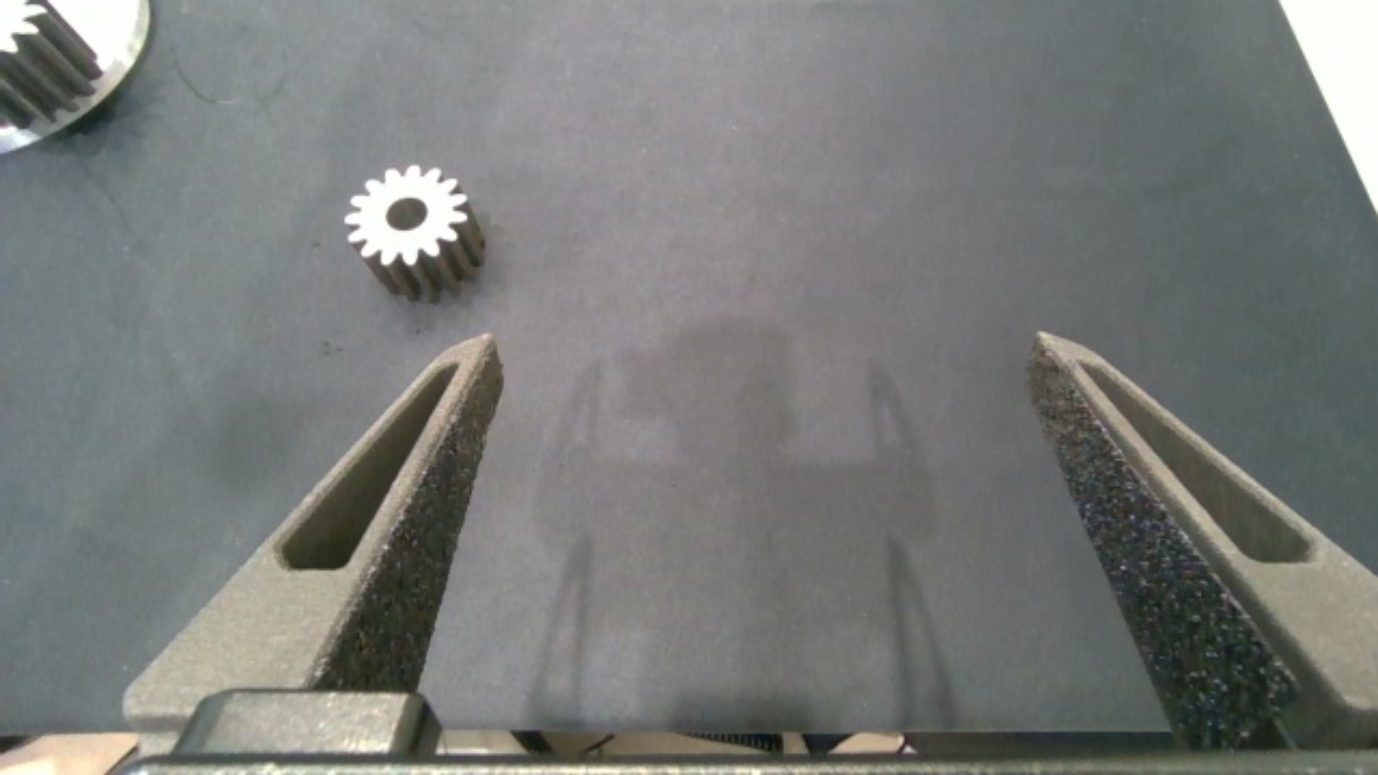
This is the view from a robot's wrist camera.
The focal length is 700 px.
- grip width for the smaller gear at pixel column 414, row 227 (centimetres): 4
